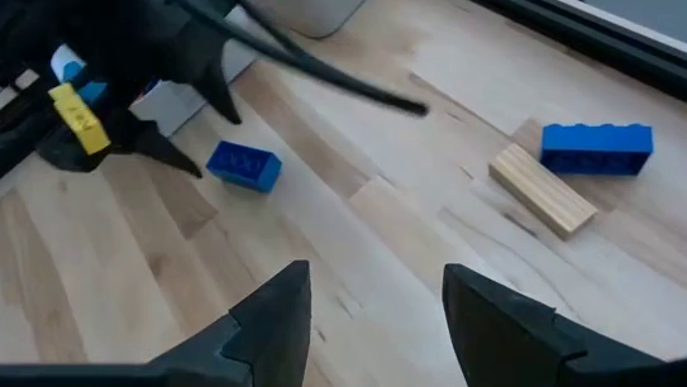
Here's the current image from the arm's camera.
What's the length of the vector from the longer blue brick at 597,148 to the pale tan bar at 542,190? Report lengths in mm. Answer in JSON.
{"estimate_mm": 43}
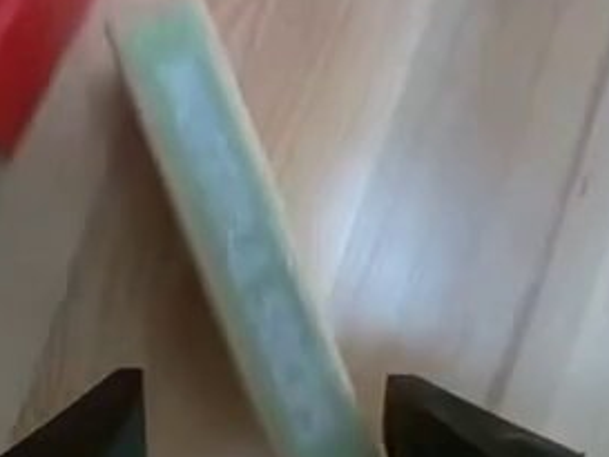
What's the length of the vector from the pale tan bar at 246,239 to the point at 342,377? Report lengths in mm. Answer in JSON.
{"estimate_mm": 24}
